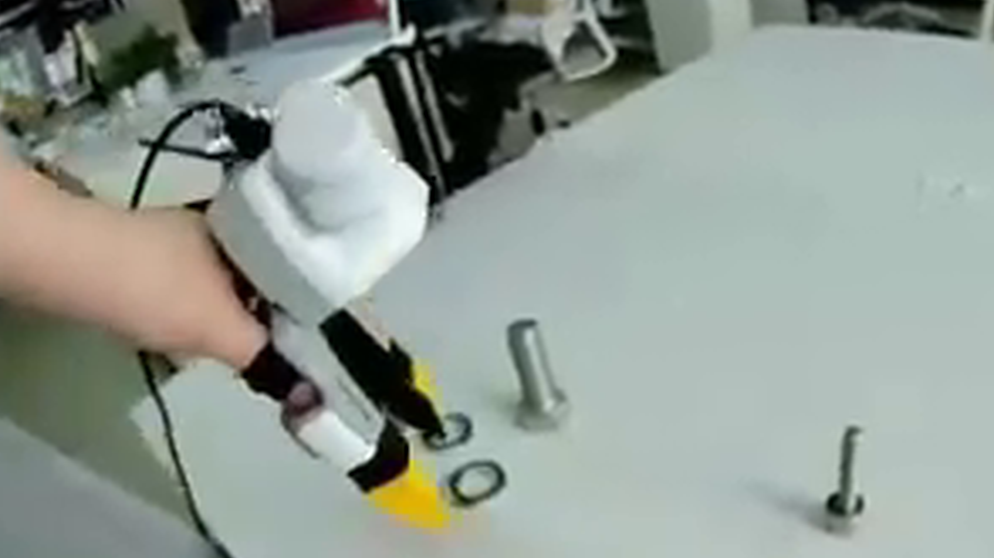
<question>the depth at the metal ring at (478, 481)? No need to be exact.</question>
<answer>approx. 40 centimeters</answer>
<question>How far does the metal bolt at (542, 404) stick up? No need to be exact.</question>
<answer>approx. 6 centimeters</answer>
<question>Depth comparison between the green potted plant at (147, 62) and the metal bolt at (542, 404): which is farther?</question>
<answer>the green potted plant</answer>
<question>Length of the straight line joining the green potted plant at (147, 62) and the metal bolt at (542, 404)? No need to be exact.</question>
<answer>approx. 332 centimeters</answer>
